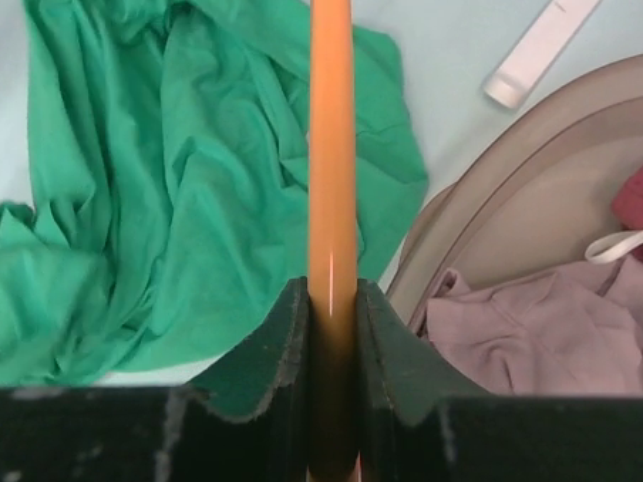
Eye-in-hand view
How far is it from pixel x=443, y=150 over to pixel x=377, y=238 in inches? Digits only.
3.5
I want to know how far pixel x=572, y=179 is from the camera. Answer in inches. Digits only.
16.2
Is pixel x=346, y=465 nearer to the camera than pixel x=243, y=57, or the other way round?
pixel x=346, y=465
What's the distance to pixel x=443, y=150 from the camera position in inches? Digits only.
16.9
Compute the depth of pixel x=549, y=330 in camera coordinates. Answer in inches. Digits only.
12.8
